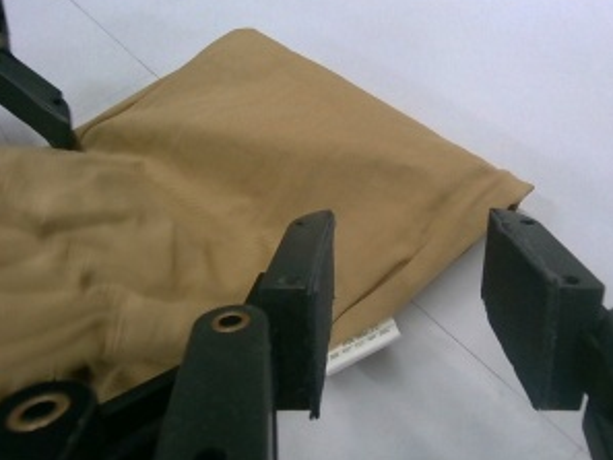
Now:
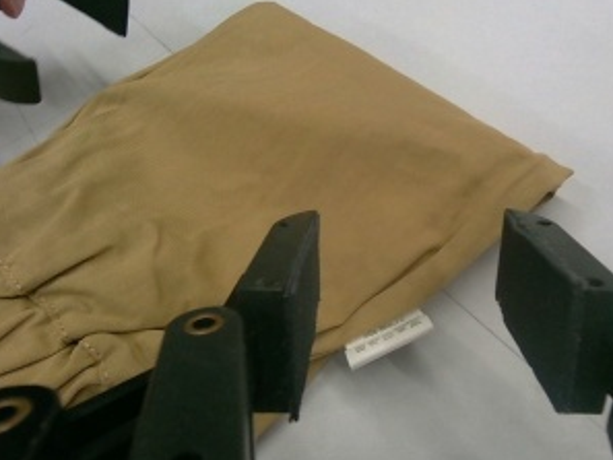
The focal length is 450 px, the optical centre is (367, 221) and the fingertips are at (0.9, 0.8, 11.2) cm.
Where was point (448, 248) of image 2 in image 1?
[417, 260]
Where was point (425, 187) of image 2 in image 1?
[396, 203]
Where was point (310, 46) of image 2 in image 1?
[287, 71]
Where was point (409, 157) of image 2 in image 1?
[382, 175]
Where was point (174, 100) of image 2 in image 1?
[158, 124]
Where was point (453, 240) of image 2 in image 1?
[421, 252]
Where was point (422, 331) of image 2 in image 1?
[391, 338]
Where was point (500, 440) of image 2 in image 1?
[465, 442]
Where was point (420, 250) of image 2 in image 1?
[392, 263]
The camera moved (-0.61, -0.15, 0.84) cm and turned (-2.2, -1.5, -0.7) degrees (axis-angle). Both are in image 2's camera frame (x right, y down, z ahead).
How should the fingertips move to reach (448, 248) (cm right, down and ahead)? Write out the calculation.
Match in image 1: (417, 260)
Lens distortion: small
Without the rotation = (417, 260) rotated by (2.2, 1.5, 0.7) degrees = (428, 243)
Parallax in x = 428 - 448 = -20 px
Pixels from centre = 428 - 367 = 61 px
Depth = (focal length * move right - pixels from centre * move ahead) / parallax = (450 * (-0.61) - 61 * 0.84) / (-20) = (-274.5 - 51.24) / (-20) = -325.74 / (-20) = 16.3 cm
Right of the camera = (x - centre x) * depth / focal length = (448 - 367) * 16.3 / 450 = 2.9 cm
Down from the camera = (y - centre y) * depth / focal length = (248 - 221) * 16.3 / 450 = 1.0 cm
From the fingertips = (right, down, depth) - fingertips = (2.9, 1.0, 16.3) - (0.9, 0.8, 11.2) = (2.0, 0.2, 5.1) cm
Is that point where the fingertips would close? no
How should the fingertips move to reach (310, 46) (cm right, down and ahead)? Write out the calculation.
Match in image 1: (287, 71)
Lens distortion: small
Without the rotation = (287, 71) rotated by (2.2, 1.5, 0.7) degrees = (300, 51)
Parallax in x = 300 - 310 = -10 px
Pixels from centre = 300 - 367 = -67 px
Depth = (focal length * move right - pixels from centre * move ahead) / parallax = (450 * (-0.61) - (-67) * 0.84) / (-10) = (-274.5 - (-56.28)) / (-10) = -218.22 / (-10) = 21.8 cm
Right of the camera = (x - centre x) * depth / focal length = (310 - 367) * 21.8 / 450 = -2.8 cm
Down from the camera = (y - centre y) * depth / focal length = (46 - 221) * 21.8 / 450 = -8.5 cm
From the fingertips = (right, down, depth) - fingertips = (-2.8, -8.5, 21.8) - (0.9, 0.8, 11.2) = (-3.7, -9.3, 10.6) cm
Is that point where the fingertips would close? no
